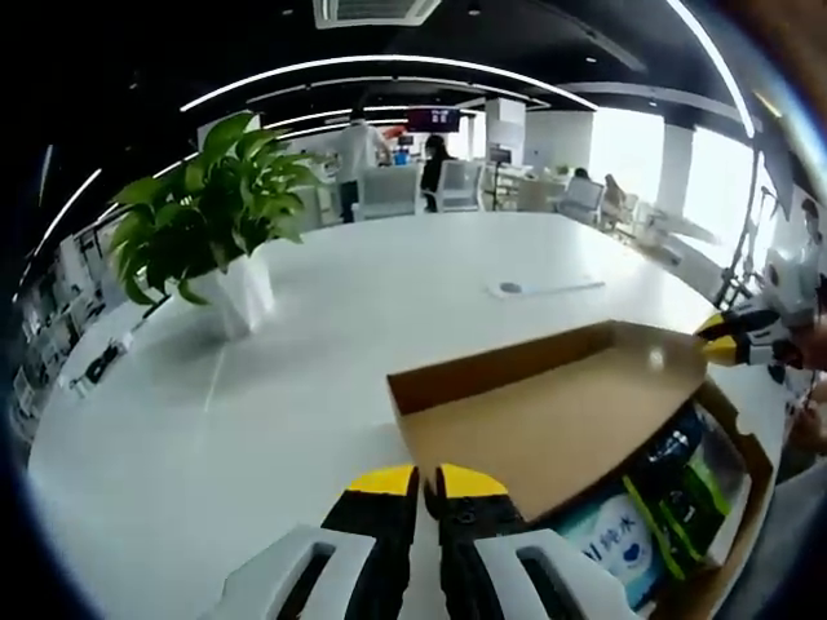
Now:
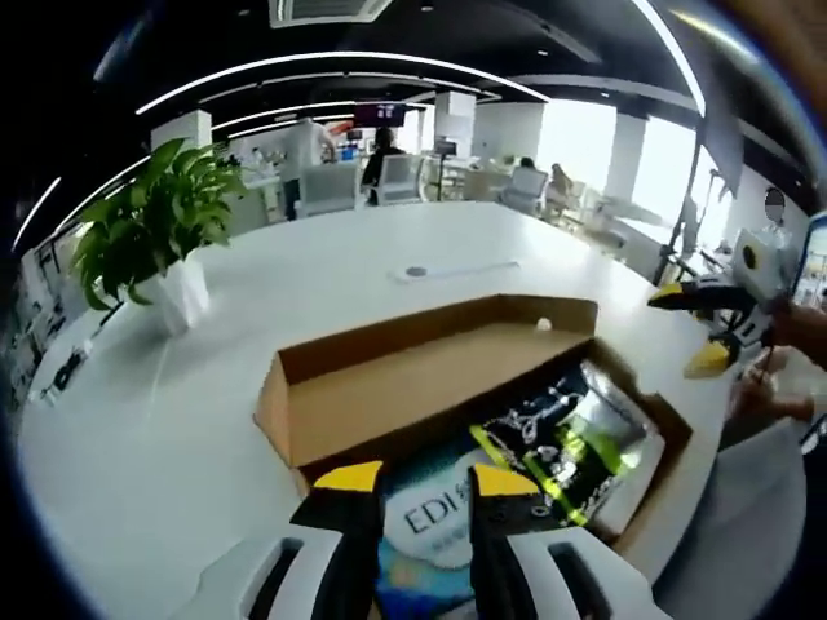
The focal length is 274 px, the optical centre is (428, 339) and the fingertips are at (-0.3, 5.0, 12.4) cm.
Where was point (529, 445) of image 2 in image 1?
[663, 490]
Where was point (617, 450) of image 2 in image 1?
[722, 489]
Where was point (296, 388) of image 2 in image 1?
[410, 418]
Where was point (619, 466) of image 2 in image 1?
[724, 505]
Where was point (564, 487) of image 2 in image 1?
[686, 528]
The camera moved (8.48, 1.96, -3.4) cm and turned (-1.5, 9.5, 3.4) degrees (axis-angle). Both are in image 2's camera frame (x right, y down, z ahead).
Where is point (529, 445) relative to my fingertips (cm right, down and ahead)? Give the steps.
Same point in image 1: (663, 490)
Lens distortion: too large to triangulate
Depth ≈ 18.9 cm
Right of the camera ≈ 7.8 cm
Down from the camera ≈ 8.2 cm
Offset = (right, down, depth) - fingertips = (7.8, 8.2, 18.9) - (-0.3, 5.0, 12.4) = (8.1, 3.2, 6.5) cm
If I closed now, would that point be between the fingertips? no
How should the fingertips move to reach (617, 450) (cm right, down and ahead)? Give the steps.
Same point in image 1: (722, 489)
Lens distortion: too large to triangulate
Depth ≈ 17.5 cm
Right of the camera ≈ 15.8 cm
Down from the camera ≈ 9.2 cm
Offset = (right, down, depth) - fingertips = (15.8, 9.2, 17.5) - (-0.3, 5.0, 12.4) = (16.1, 4.2, 5.1) cm
If I closed now, would that point be between the fingertips? no
